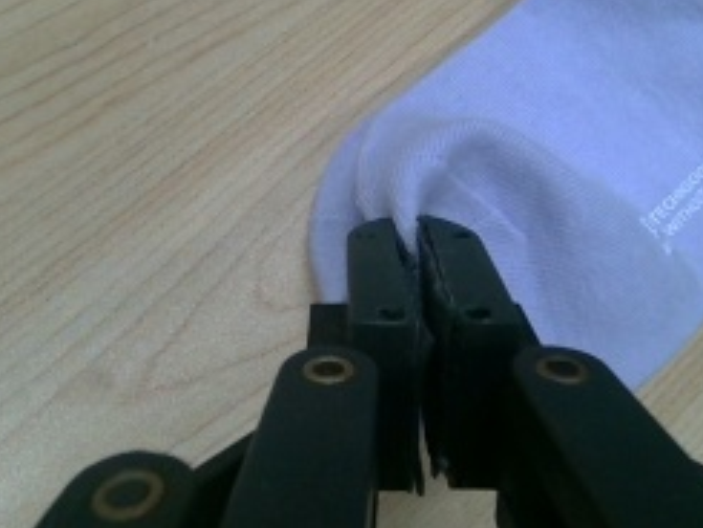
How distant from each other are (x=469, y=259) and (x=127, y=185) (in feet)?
0.267

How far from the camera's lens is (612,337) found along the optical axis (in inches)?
4.77

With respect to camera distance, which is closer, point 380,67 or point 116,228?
point 116,228

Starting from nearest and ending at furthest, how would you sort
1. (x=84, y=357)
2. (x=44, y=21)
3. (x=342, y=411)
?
(x=342, y=411), (x=84, y=357), (x=44, y=21)

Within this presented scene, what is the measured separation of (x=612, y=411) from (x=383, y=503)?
2.70 inches

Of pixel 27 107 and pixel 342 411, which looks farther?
pixel 27 107

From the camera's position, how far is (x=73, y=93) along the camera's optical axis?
5.44 inches

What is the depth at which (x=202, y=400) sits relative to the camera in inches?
4.84

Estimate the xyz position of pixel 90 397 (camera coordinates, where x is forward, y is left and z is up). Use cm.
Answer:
(12.0, 5.0, -2.6)

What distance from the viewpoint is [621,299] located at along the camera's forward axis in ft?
0.401

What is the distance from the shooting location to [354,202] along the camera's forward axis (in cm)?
13.0

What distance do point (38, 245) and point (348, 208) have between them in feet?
0.212

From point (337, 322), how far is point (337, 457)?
0.101 ft

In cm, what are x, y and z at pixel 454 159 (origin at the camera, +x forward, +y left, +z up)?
(11.9, -2.0, 2.0)

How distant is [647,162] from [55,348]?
0.440 feet

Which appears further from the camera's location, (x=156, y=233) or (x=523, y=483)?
(x=156, y=233)

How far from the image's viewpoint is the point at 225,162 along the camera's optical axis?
5.45 inches

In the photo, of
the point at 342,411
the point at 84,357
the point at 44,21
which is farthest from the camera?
the point at 44,21

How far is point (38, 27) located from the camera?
0.466 ft

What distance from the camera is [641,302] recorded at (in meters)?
0.124

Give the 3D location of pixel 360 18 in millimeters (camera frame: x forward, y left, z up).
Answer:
(156, -2, 62)

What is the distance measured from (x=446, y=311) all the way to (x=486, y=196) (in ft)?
0.166

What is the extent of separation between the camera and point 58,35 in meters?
0.142
